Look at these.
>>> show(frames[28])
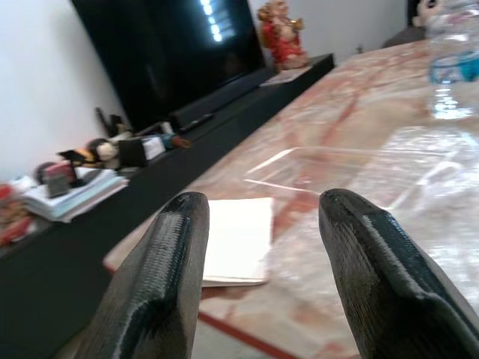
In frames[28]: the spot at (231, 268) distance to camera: 22.9 cm
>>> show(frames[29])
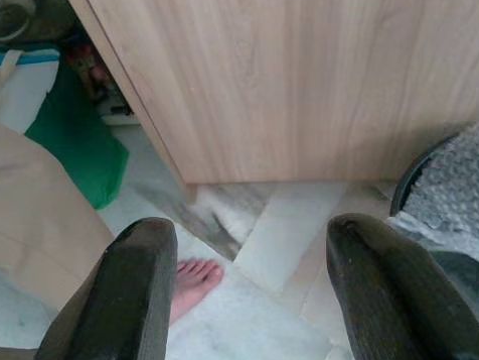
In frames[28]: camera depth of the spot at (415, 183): 25.4 cm
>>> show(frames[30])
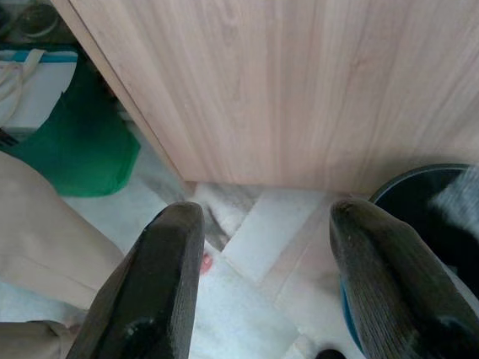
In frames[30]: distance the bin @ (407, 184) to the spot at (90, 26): 45.9 cm
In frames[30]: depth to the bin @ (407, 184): 49.8 cm
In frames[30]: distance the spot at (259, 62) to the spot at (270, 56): 1.5 cm
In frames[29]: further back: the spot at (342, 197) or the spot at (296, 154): The spot at (342, 197)
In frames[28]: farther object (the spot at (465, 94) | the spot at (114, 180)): The spot at (114, 180)
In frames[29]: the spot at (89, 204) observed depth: 44.1 cm
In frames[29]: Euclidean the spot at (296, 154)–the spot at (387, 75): 20.7 cm
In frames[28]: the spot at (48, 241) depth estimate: 86.8 cm
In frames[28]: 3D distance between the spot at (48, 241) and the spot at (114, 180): 24.6 cm
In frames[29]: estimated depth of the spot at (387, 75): 50.6 cm
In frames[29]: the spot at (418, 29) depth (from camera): 44.3 cm
